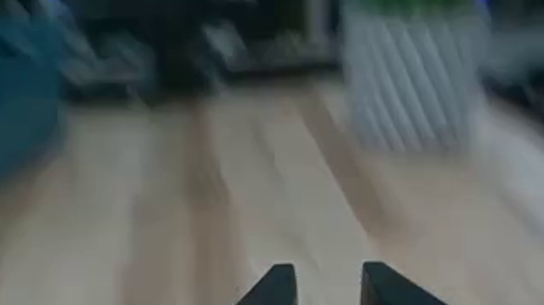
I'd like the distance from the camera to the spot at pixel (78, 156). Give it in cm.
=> It's 50.5 centimeters away.
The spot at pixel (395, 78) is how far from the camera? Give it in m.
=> 0.493 meters from the camera.
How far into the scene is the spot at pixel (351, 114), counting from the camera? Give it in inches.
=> Around 21.3 inches.
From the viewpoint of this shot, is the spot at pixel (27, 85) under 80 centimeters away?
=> Yes.
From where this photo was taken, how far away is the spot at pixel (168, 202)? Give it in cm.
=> 42.2 centimeters from the camera.
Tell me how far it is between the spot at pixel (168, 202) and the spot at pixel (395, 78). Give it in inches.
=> I'd say 8.9 inches.
